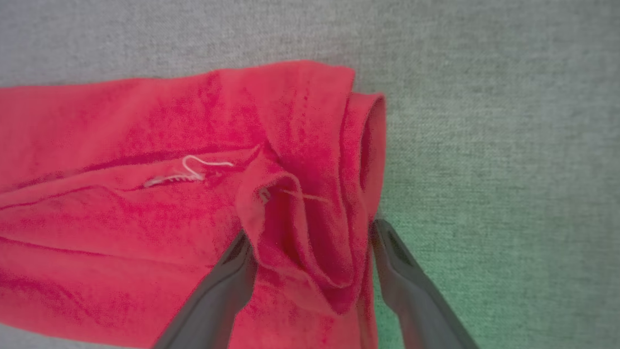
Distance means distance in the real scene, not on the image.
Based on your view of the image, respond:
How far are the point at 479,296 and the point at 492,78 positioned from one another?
0.08 metres

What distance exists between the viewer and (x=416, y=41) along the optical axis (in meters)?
0.10

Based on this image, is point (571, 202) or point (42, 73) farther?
point (42, 73)

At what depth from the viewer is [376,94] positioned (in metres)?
0.09

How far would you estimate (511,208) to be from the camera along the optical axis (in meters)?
0.09

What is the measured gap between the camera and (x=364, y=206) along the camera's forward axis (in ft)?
0.31

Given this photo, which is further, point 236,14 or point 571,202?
point 236,14

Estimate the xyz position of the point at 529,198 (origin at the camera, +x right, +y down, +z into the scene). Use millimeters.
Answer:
(74, 8, 90)

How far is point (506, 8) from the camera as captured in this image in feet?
0.31

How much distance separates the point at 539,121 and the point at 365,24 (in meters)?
0.07

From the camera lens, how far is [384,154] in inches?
3.88

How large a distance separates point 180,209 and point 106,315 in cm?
7.1

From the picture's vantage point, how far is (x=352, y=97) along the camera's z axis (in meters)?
0.09

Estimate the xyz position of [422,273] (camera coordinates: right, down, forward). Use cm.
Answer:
(3.3, 2.9, 7.7)

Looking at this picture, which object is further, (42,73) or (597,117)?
(42,73)

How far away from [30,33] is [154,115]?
0.11m

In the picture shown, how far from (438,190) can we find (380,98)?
0.04 metres

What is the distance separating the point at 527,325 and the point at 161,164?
15.2 centimetres

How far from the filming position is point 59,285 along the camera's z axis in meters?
0.14

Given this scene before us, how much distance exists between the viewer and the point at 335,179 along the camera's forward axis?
0.301ft

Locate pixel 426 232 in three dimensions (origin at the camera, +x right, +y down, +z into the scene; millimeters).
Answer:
(42, 21, 97)
